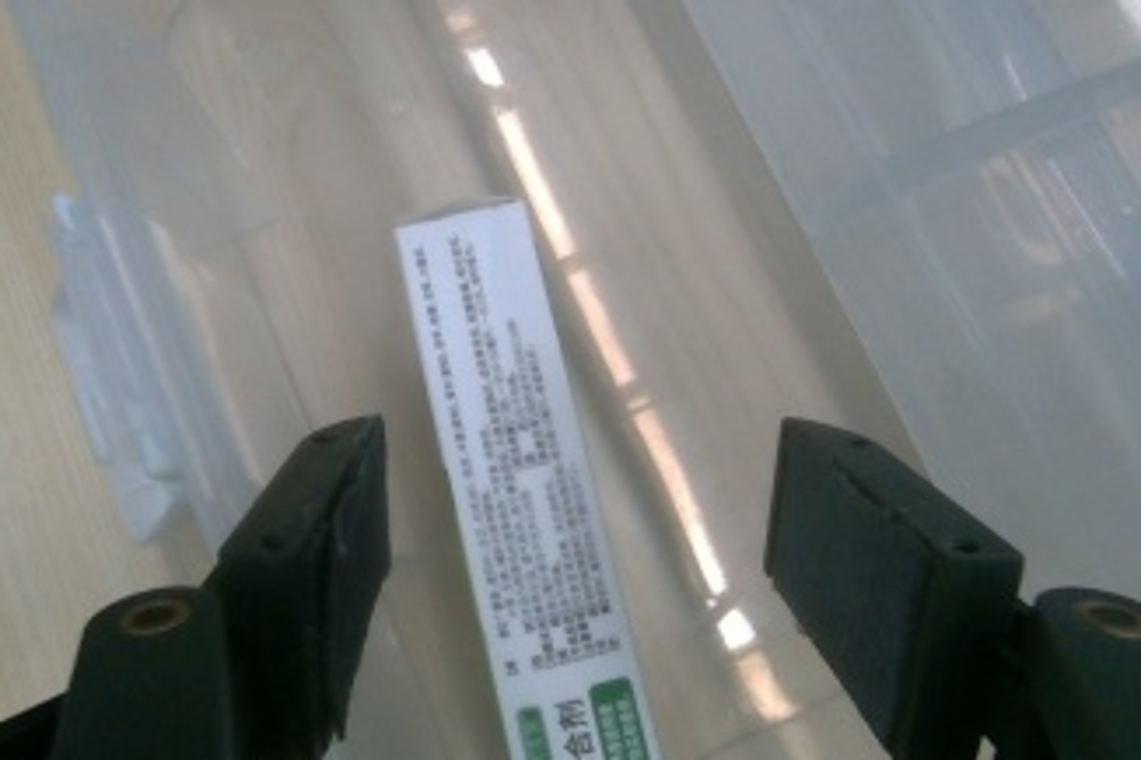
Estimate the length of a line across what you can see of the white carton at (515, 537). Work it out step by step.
True size: about 2.6 cm
Edges: (465, 550), (598, 517)
Apparent size = sqrt((598 - 465)^2 + (550 - 517)^2) = 137 px
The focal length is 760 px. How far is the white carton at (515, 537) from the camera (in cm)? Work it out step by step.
Distance = focal length * true size / apparent size = 760 * 2.6 / 137 = 14.4 cm
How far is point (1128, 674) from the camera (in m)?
0.060
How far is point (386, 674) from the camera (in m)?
0.235
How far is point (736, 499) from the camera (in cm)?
24.3
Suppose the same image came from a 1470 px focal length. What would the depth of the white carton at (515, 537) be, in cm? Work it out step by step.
Distance = focal length * true size / apparent size = 1470 * 2.6 / 137 = 27.9 cm
